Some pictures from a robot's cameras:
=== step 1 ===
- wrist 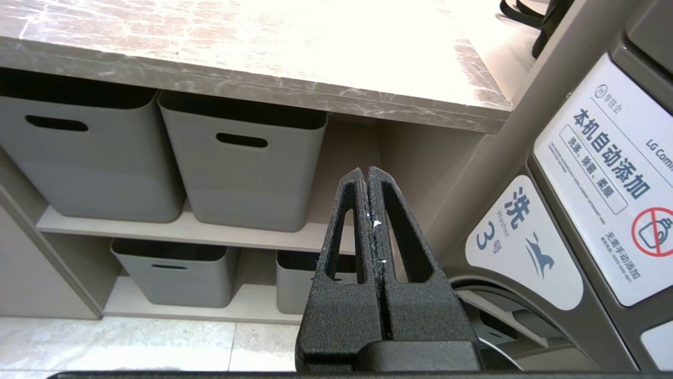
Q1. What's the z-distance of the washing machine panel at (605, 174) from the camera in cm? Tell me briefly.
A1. Somewhere near 26.8 cm.

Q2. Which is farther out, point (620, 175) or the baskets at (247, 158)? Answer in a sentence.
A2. I'd go with the baskets at (247, 158).

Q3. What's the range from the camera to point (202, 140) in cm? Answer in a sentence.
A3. That's 52.9 cm.

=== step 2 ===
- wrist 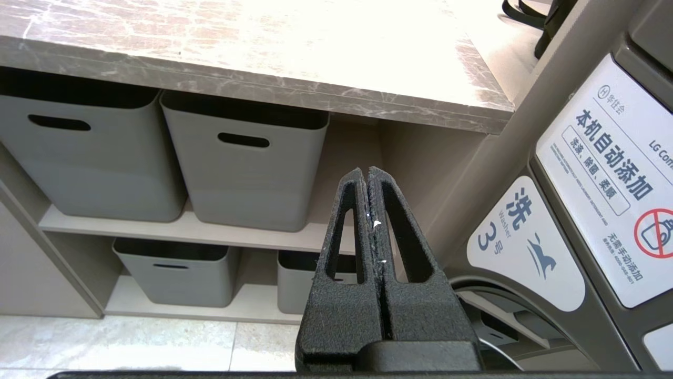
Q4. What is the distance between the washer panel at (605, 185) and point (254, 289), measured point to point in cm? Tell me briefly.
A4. 98.8 cm or so.

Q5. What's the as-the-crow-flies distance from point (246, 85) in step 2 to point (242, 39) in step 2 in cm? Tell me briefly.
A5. Somewhere around 7.4 cm.

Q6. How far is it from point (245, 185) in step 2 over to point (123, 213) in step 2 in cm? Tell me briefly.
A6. roughly 27.1 cm

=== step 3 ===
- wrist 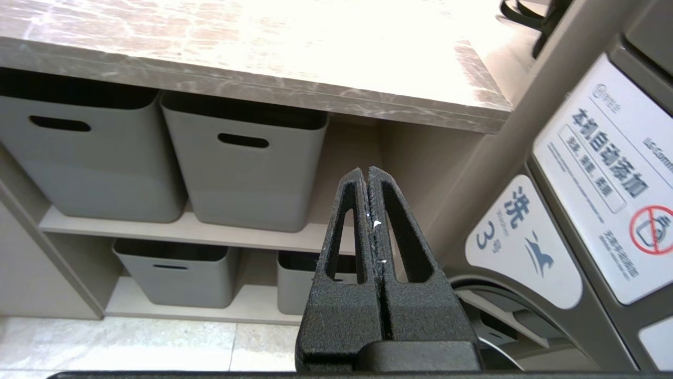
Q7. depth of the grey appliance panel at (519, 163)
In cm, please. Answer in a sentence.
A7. It's 37.9 cm away.

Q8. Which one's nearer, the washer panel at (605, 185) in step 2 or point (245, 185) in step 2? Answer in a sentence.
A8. I'd say the washer panel at (605, 185) in step 2.

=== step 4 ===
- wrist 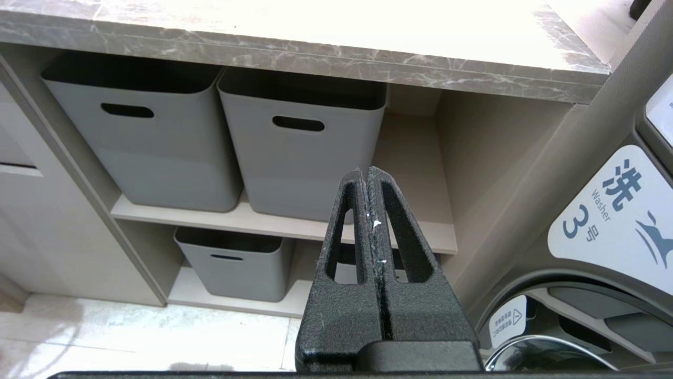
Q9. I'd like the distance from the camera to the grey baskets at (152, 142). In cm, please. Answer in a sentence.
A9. I'd say 56.0 cm.

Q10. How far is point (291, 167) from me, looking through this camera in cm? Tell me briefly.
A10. About 59.1 cm.

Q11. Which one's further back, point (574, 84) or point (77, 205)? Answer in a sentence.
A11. That's point (77, 205).

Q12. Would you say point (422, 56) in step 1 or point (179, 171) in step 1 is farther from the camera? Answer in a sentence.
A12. Point (179, 171) in step 1 lies farther out.

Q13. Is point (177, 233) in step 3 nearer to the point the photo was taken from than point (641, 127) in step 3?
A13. No

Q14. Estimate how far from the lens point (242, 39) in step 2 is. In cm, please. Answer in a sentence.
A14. It's about 41.1 cm away.

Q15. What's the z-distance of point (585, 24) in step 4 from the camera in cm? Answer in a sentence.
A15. The camera is 43.6 cm from point (585, 24) in step 4.

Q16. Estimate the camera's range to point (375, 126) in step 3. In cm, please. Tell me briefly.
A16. Looks like 106.1 cm.

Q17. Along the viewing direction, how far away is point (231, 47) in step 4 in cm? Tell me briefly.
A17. Roughly 35.8 cm from the viewpoint.

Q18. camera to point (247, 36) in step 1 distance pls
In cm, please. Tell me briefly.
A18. 42.0 cm.

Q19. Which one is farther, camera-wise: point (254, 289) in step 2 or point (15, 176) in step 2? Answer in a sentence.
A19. I'd go with point (254, 289) in step 2.

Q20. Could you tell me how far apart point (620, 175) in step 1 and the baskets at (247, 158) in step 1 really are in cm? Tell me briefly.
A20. About 47.5 cm, straight-line.

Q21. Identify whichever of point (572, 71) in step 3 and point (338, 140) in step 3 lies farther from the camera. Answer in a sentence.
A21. I think point (338, 140) in step 3.

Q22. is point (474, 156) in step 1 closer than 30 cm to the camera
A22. No

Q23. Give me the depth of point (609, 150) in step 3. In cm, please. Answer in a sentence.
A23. It's about 26.7 cm away.

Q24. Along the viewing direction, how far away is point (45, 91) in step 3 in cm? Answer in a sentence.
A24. The depth is 55.0 cm.

